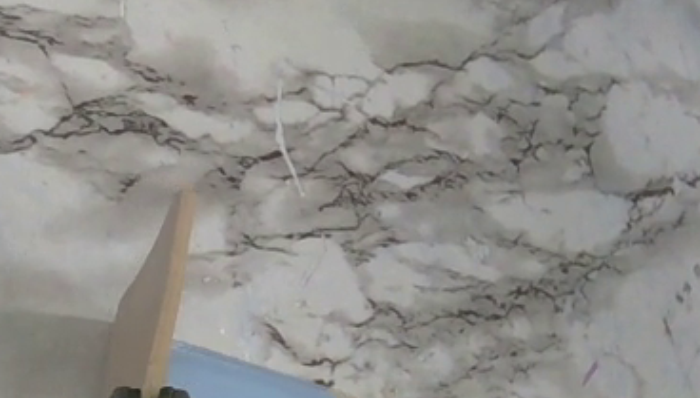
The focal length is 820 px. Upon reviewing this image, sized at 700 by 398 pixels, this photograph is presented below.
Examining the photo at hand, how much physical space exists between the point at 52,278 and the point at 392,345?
0.375 feet

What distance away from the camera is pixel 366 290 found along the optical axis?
0.896 ft

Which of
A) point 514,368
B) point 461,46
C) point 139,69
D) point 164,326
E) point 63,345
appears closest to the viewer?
point 164,326

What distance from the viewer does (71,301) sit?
0.702 ft

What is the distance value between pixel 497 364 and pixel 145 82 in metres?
0.153

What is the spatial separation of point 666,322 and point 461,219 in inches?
4.21

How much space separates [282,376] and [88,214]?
73 mm

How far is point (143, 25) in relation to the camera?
0.255 metres

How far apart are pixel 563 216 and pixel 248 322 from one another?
0.147 meters

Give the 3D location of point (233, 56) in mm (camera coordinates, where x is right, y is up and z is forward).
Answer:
(-39, 46, 271)

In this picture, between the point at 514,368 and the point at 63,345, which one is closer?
the point at 63,345

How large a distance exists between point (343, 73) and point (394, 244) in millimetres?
62

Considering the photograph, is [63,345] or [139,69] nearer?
[63,345]

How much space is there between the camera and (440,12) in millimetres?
332

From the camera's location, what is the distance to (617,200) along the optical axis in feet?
1.174

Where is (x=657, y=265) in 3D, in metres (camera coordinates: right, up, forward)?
(0.122, -0.028, 0.360)

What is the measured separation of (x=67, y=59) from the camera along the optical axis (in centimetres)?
23.6

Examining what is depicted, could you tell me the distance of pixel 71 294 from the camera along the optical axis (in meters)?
0.215

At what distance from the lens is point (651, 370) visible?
340mm

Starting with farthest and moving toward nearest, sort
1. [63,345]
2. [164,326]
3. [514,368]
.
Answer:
[514,368], [63,345], [164,326]

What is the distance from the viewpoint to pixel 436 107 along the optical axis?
316 millimetres

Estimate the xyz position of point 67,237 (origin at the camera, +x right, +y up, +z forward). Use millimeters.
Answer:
(-78, -10, 219)
